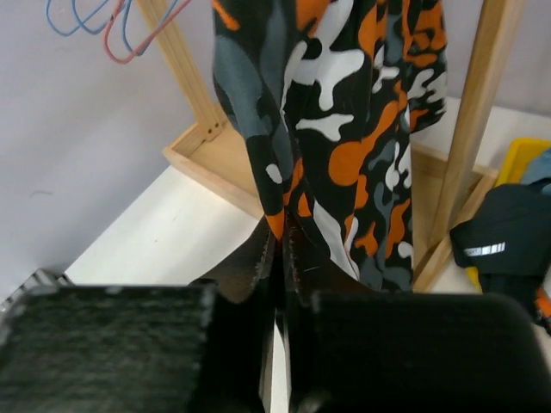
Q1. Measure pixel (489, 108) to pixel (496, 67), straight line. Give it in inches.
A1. 2.2 inches

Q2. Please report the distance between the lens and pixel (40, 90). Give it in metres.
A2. 0.547 metres

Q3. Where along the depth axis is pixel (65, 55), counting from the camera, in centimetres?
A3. 55.7 centimetres

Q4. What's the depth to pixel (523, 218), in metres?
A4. 0.342 metres

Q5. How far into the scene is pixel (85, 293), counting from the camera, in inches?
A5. 1.4 inches

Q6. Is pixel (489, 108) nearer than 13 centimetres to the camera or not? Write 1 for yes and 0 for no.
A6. 0

